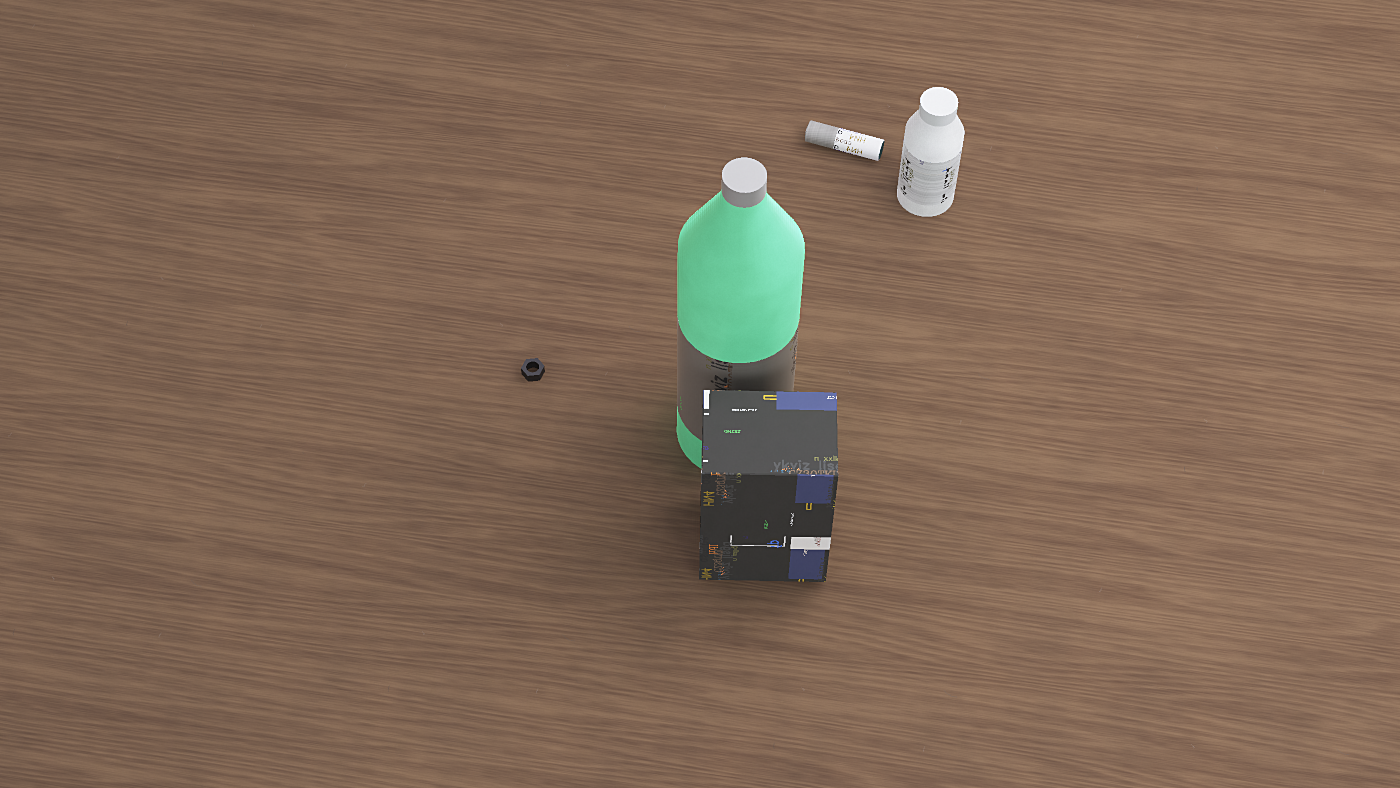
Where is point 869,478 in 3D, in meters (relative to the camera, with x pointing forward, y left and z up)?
(1.727, -0.130, -0.065)

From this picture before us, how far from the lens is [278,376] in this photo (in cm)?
177.2

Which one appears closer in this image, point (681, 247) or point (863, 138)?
point (681, 247)

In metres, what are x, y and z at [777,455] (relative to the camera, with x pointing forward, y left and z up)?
(1.558, -0.054, -0.043)

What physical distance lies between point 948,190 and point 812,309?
15.4cm

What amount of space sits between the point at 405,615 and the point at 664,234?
40.1cm

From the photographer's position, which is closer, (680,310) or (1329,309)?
(680,310)

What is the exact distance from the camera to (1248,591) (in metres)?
1.676

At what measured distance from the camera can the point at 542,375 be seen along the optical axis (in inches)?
69.88

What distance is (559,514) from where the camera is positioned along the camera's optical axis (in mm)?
1706

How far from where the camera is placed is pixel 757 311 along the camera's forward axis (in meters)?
1.547

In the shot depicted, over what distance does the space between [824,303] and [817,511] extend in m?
0.277

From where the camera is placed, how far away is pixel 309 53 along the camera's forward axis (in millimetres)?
1960

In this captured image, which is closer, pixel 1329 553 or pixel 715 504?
pixel 715 504

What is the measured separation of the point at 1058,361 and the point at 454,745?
0.568 m

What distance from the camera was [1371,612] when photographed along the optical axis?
65.64 inches

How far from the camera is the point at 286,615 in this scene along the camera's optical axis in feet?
5.431
